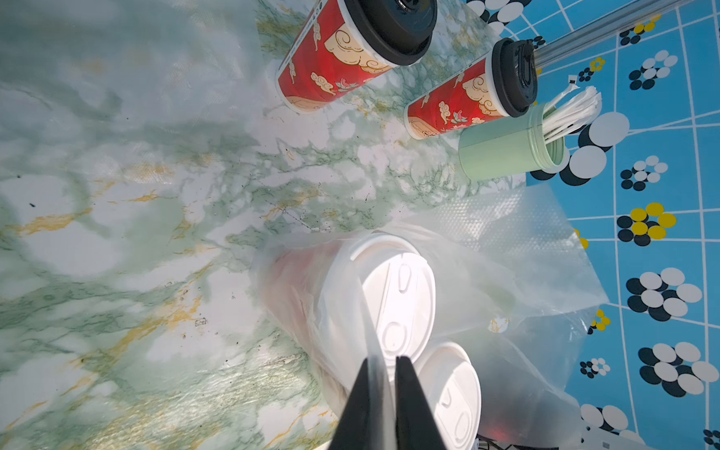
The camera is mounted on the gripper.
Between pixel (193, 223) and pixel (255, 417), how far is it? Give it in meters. 0.196
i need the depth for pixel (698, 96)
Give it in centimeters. 49.4
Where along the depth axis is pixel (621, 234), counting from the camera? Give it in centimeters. 59.1
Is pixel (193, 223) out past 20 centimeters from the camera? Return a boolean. true
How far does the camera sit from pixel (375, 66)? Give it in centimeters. 22.4
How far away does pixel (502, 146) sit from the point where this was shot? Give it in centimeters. 46.1
